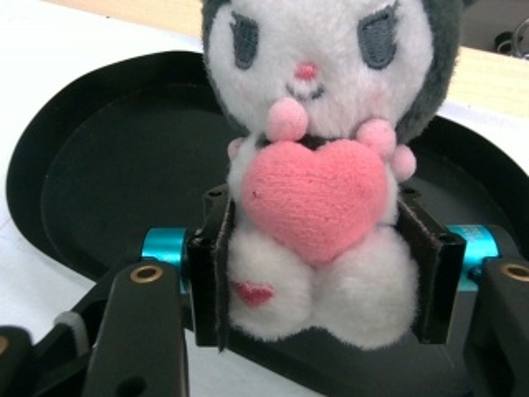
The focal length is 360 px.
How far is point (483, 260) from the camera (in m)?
0.08
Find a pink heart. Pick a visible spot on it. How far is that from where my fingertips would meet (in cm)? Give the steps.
Where the fingertips would meet: pixel (299, 218), depth ≈ 11.2 cm
Pink heart: pixel (313, 192), depth ≈ 7.5 cm
Forward = object depth − fingertip depth = 7.5 − 11.2 = -3.7 cm
Right of the fingertips ≈ 0.0 cm
Down from the fingertips ≈ -0.8 cm
Straight-line distance = √(forward² + right² + down²) = √((-3.7)² + 0.0² + (-0.8)²) = 3.8 cm
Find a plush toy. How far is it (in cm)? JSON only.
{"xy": [331, 70], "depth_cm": 7.9}
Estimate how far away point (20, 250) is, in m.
0.21
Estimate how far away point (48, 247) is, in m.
0.21
